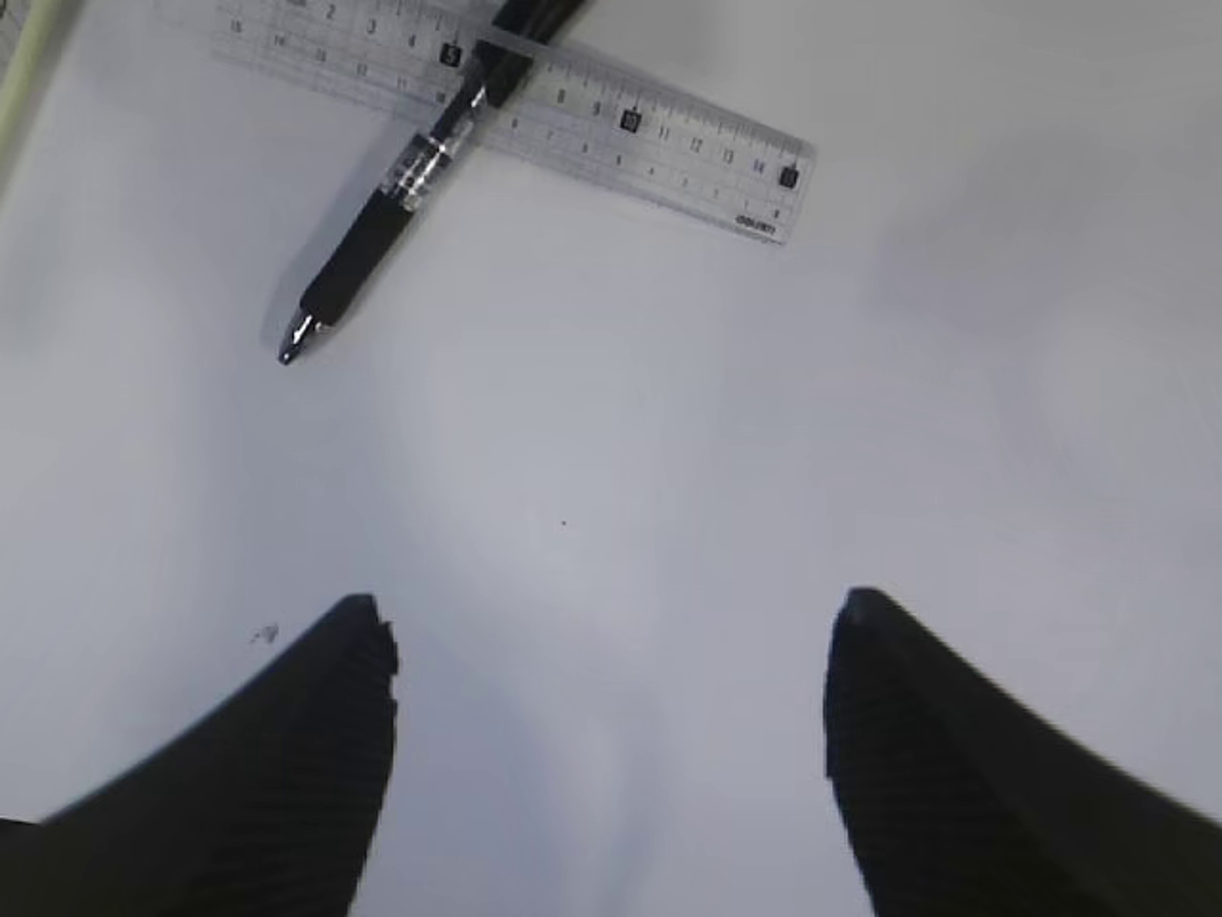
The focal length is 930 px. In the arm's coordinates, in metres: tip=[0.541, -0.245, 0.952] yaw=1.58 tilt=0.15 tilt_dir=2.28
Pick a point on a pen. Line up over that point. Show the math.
Pen: at (493, 71)
Spot straight below the gripper: (529, 334)
Error right in the image ≈ -0.007 m
Error up in the image ≈ 0.070 m
Image right, in the arm's axes = (cos(yaw), sin(yaw)) = (cos(1.58), sin(1.58)) = (-0.009, 1.000)
Image up, in the arm's axes = (-sin(yaw), cos(yaw)) = (-1.000, -0.009)
Move = error right × image right + error up × image up = -0.007 × (-0.009, 1.000) + 0.070 × (-1.000, -0.009) = (-0.070, -0.008) m
New position = tip + move = (0.541, -0.245) + (-0.070, -0.008) = (0.471, -0.253) m
Length of the move = √((-0.070)² + (-0.008)²) = 0.070 m
Lined up before moving (within 0.02 m)? 0.070 ≥ 0.02, so no
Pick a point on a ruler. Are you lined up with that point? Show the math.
Ruler: at (587, 119)
Spot straight below the gripper: (529, 334)
Error right in the image ≈ 0.018 m
Error up in the image ≈ 0.059 m
Image right, in the arm's axes = (cos(yaw), sin(yaw)) = (cos(1.58), sin(1.58)) = (-0.009, 1.000)
Image up, in the arm's axes = (-sin(yaw), cos(yaw)) = (-1.000, -0.009)
Move = error right × image right + error up × image up = 0.018 × (-0.009, 1.000) + 0.059 × (-1.000, -0.009) = (-0.059, 0.017) m
New position = tip + move = (0.541, -0.245) + (-0.059, 0.017) = (0.482, -0.228) m
Length of the move = √((-0.059)² + 0.017²) = 0.061 m
Lined up (within 0.02 m)? 0.061 ≥ 0.02, so no
